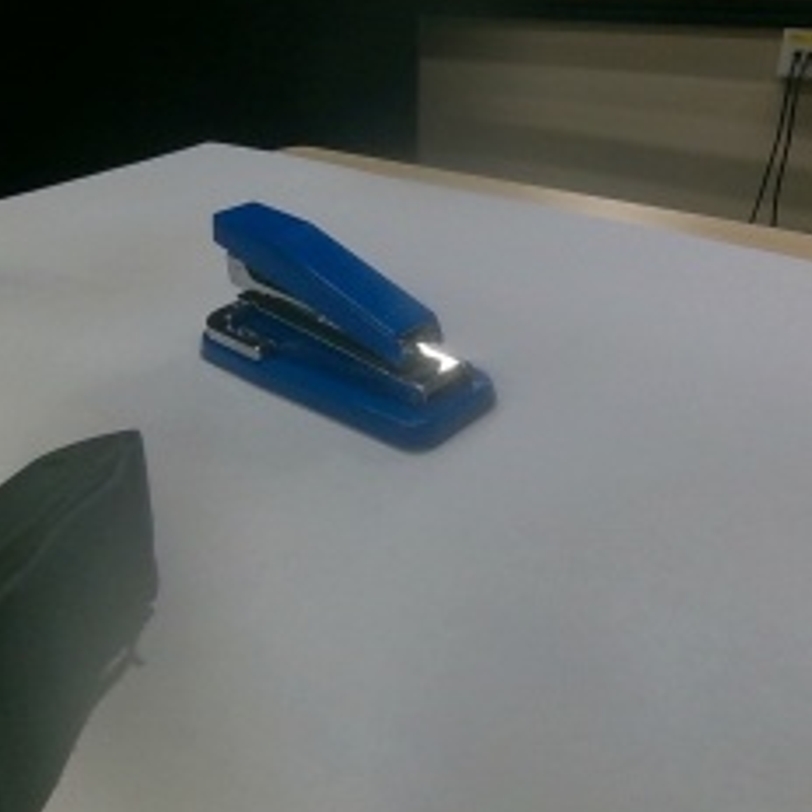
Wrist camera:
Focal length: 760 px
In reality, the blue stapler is 5.6 cm wide.
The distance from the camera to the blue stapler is 29.7 cm.
